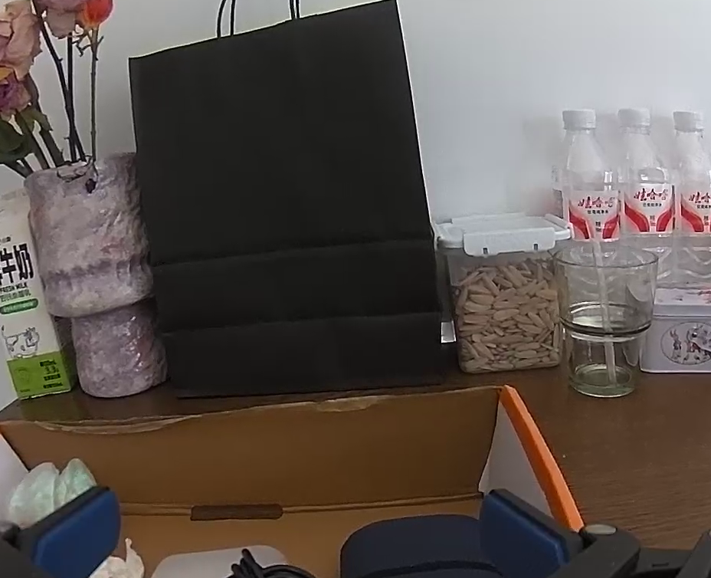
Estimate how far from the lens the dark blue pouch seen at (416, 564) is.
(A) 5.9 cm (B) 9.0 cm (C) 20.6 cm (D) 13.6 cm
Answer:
C
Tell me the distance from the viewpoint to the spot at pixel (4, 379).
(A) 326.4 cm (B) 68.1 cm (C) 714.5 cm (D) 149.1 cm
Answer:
B
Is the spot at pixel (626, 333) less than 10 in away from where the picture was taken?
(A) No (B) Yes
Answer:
A
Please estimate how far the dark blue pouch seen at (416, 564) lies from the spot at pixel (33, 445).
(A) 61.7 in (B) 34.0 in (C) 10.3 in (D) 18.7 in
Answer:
C
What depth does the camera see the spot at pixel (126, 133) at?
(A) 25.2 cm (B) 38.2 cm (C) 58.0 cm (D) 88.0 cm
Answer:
C
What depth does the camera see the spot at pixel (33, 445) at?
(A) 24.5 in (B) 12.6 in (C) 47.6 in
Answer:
B
